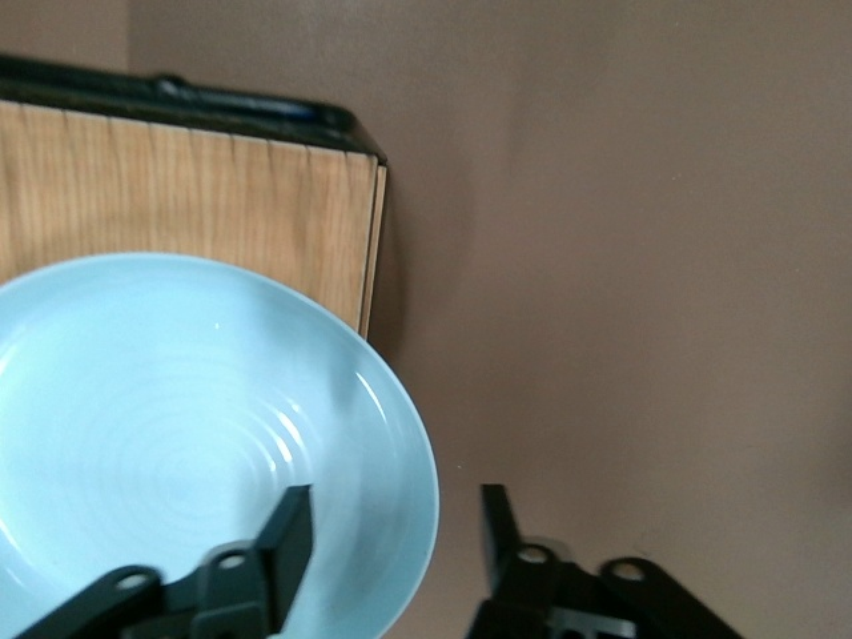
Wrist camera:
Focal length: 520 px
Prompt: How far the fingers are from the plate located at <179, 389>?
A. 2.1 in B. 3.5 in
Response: B

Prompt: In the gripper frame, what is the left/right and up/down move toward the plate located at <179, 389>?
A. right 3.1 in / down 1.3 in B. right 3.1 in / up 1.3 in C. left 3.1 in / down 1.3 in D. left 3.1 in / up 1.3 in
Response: D

